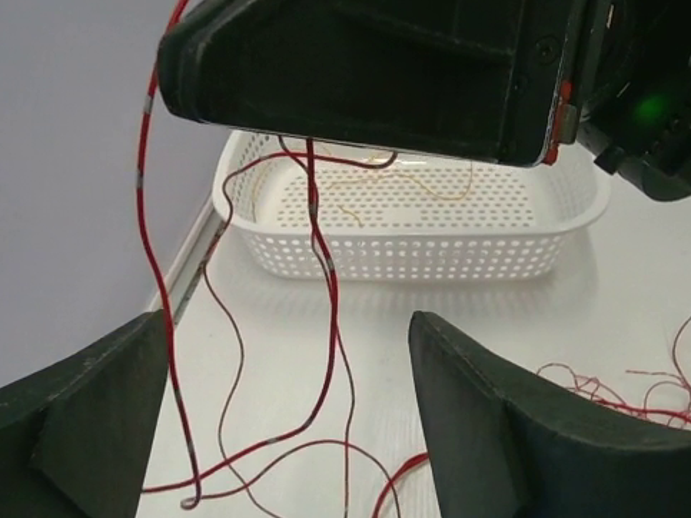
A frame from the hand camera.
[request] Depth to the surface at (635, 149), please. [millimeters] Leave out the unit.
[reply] 233
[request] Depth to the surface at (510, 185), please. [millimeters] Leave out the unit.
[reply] 629
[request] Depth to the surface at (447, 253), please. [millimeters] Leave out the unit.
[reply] 485
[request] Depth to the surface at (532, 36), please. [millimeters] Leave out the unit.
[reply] 132
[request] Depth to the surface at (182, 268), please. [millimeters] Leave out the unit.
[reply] 580
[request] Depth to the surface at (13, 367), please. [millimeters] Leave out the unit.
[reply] 371
